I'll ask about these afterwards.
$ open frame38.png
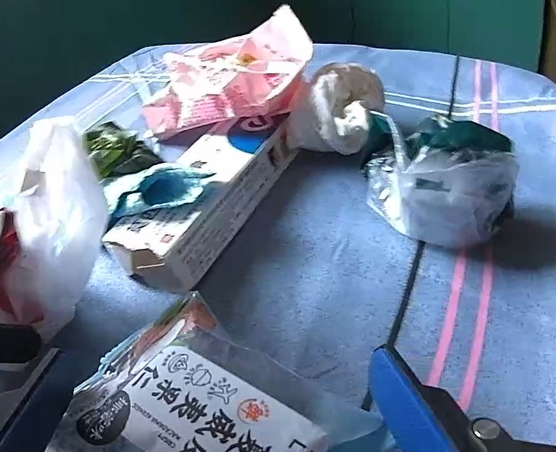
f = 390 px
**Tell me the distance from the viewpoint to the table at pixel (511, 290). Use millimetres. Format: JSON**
{"result_mm": 148}

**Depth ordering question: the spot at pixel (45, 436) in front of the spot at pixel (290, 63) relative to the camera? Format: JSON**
{"result": true}

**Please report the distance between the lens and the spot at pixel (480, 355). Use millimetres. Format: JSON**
{"result_mm": 130}

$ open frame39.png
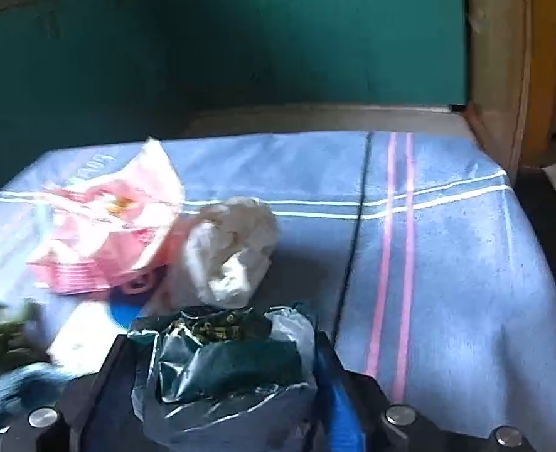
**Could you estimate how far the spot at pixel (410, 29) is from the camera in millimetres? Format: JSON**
{"result_mm": 1376}

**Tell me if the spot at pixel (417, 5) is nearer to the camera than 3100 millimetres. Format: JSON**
{"result": true}

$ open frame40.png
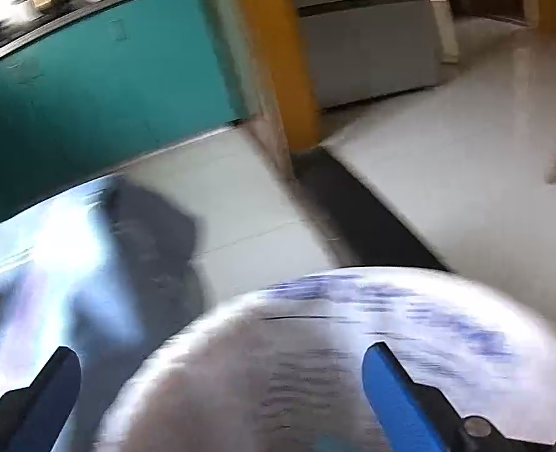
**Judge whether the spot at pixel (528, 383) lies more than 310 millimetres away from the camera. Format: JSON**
{"result": false}

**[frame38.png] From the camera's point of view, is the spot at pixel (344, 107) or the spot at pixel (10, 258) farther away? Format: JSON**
{"result": "spot at pixel (344, 107)"}

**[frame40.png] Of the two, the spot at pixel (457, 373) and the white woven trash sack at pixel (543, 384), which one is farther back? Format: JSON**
{"result": "spot at pixel (457, 373)"}

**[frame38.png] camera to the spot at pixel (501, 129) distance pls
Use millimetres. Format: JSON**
{"result_mm": 230}

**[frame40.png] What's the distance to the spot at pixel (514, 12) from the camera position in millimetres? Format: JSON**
{"result_mm": 3395}

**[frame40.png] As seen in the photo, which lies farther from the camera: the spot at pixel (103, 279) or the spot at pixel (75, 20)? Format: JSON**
{"result": "spot at pixel (75, 20)"}

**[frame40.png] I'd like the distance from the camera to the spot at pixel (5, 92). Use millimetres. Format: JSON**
{"result_mm": 1351}

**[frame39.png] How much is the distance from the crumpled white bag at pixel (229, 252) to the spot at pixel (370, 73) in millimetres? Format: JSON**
{"result_mm": 1568}

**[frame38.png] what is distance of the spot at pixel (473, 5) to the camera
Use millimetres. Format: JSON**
{"result_mm": 1251}

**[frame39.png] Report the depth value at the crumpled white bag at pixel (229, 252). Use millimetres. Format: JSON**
{"result_mm": 188}

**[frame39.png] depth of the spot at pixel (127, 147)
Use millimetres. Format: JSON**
{"result_mm": 422}

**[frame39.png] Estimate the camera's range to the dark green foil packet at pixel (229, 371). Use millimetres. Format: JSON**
{"result_mm": 99}

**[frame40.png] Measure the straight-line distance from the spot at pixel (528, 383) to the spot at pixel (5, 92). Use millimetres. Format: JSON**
{"result_mm": 1926}

